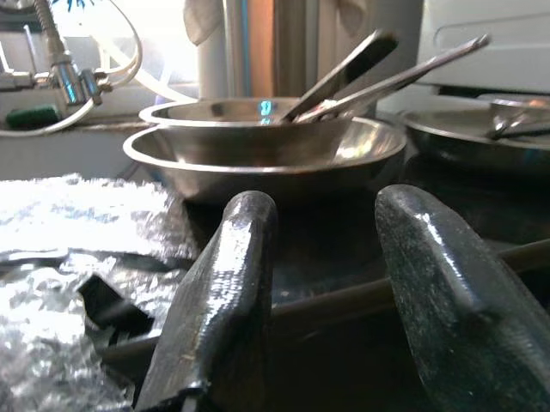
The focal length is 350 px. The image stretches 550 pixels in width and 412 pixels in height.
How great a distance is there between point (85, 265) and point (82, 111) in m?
0.48

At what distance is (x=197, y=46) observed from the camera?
1.536 feet

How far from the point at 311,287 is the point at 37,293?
0.10 metres

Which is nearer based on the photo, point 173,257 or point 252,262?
point 252,262

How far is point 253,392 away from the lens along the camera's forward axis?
0.06m

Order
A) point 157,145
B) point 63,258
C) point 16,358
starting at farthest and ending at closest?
point 157,145 > point 63,258 > point 16,358

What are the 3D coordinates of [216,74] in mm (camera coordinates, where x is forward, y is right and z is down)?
(477, -77, -174)

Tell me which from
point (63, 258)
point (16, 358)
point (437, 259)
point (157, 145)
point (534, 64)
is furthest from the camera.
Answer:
point (534, 64)

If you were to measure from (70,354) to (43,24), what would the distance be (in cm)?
39.1

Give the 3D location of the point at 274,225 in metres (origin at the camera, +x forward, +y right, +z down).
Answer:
(0.082, 0.001, 0.006)

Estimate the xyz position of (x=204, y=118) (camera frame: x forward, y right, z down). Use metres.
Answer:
(0.284, -0.055, -0.066)

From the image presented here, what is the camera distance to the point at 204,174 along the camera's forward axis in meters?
0.17

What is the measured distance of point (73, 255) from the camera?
119 millimetres

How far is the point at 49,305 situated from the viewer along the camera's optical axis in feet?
0.33

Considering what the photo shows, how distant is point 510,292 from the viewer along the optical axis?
0.06 m

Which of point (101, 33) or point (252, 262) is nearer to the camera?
point (252, 262)

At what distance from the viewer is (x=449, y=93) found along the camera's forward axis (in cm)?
50.9

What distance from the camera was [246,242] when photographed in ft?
0.23

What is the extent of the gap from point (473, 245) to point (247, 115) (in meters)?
0.25

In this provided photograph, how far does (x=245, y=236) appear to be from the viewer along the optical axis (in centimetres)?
7.0

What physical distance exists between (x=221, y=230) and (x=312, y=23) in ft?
1.27

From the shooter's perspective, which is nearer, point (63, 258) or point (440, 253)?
point (440, 253)

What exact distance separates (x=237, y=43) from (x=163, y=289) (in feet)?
1.16
